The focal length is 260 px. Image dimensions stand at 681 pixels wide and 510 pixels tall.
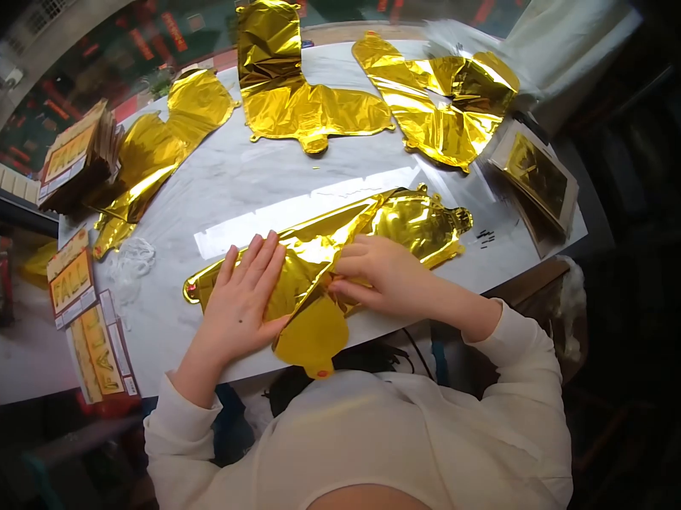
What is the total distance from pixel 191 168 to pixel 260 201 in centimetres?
14.9

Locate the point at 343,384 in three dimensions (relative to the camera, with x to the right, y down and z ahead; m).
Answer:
(0.007, 0.217, 0.404)

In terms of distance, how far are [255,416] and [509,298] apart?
0.783m

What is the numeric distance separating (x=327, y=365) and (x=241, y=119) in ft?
1.424

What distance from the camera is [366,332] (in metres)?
0.348

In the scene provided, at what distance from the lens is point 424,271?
0.287 m

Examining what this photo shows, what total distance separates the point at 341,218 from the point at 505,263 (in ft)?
0.937

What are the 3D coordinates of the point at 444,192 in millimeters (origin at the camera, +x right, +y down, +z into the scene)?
(170, -103, 396)

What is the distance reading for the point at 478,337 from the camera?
28.1cm

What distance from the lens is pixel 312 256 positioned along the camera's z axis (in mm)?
359

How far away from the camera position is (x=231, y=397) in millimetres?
698

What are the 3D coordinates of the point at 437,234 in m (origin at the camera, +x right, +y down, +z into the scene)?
(0.149, -0.033, 0.383)

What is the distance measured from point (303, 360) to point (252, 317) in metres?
0.094

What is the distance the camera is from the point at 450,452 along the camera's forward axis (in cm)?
19.4

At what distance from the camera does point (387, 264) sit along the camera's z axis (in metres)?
0.275

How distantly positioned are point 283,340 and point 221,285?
113 mm

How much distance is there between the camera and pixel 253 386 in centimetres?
49.1

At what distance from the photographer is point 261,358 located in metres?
0.324
